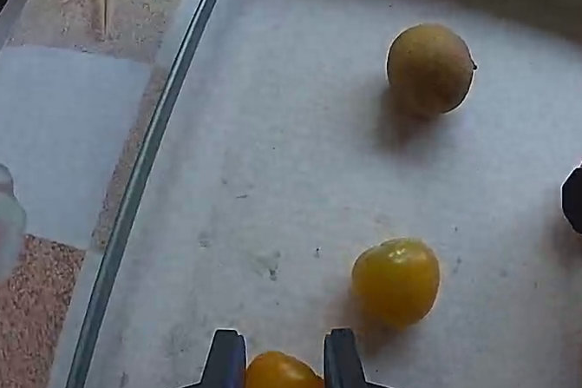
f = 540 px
In the real world, how wide is the yellow tomato at (395,279) (centimeters)? Number only.
2.1
distance camera the white tray
I need it in centimeters. Number only.
15.4
